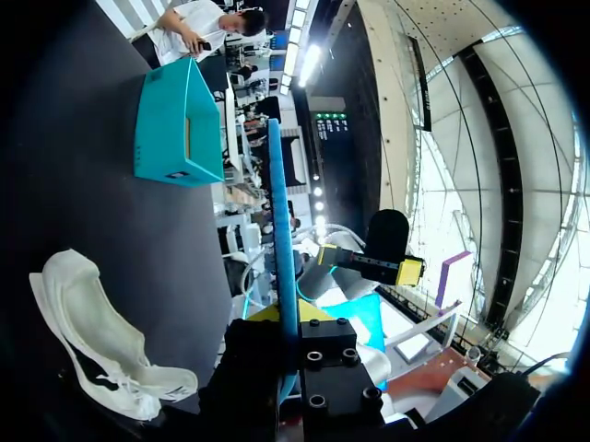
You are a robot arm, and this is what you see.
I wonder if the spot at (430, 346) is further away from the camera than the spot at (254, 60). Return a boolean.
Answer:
False
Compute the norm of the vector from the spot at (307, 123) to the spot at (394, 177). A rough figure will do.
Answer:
About 3.4 m.
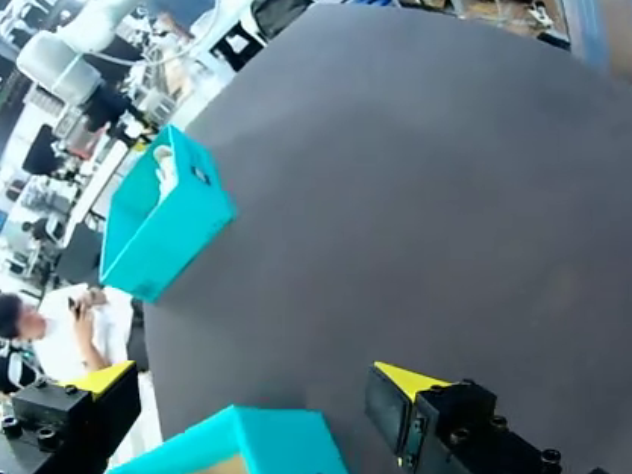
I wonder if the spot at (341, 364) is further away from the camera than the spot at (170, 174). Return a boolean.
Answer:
False
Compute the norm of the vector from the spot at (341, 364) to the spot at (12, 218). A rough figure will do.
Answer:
About 6.8 m.
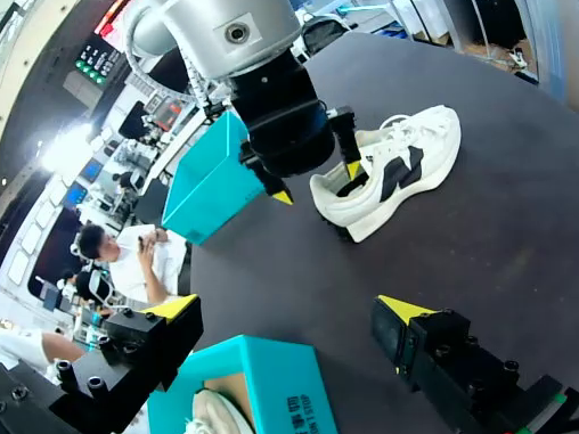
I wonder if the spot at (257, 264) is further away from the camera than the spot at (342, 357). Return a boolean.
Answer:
True
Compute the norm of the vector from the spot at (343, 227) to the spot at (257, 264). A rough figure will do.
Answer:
About 0.2 m.
